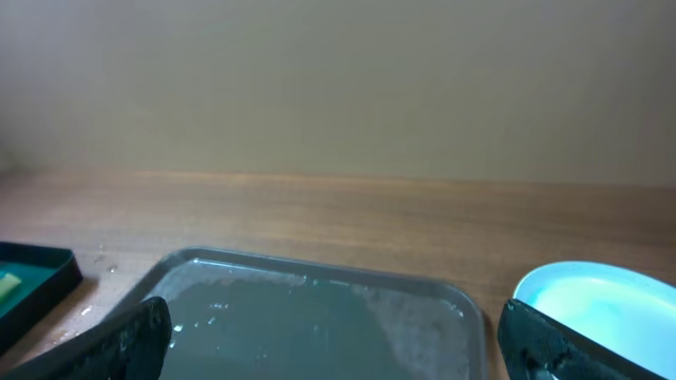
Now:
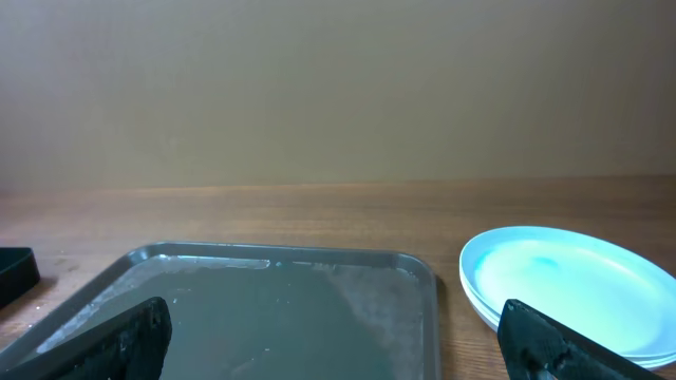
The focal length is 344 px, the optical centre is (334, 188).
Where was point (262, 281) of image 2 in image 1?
[299, 302]
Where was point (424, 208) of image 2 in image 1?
[468, 220]
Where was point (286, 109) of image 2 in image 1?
[323, 101]
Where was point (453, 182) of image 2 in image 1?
[500, 186]
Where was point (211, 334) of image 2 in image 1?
[250, 364]
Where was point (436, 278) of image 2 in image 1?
[484, 317]
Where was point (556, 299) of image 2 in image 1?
hidden
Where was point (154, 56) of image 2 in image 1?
[182, 39]
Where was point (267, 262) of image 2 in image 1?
[304, 278]
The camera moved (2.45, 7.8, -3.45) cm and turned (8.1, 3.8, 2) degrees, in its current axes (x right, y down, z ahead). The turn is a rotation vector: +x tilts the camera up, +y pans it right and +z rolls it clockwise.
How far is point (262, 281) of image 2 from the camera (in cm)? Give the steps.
Match in image 1: (299, 302)
Lens distortion: small
Without the rotation = (299, 302) rotated by (-8.1, -3.8, -2) degrees = (278, 362)
Shift in y = 362 - 281 = 81 px
Pixels from centre = 362 - 188 = 174 px
Depth = (focal length × move down - pixels from centre × move ahead) / shift = (344 × 7.8 - 174 × (-3.45)) / 81 = (2683.2 - (-600.3)) / 81 = 3283.5 / 81 = 40.5 cm
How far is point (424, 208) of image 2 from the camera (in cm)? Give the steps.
Match in image 1: (468, 220)
Lens distortion: small
Without the rotation = (468, 220) rotated by (-8.1, -3.8, -2) degrees = (447, 264)
Shift in y = 264 - 208 = 56 px
Pixels from centre = 264 - 188 = 76 px
Depth = (focal length × move down - pixels from centre × move ahead) / shift = (344 × 7.8 - 76 × (-3.45)) / 56 = (2683.2 - (-262.2)) / 56 = 2945.4 / 56 = 52.6 cm
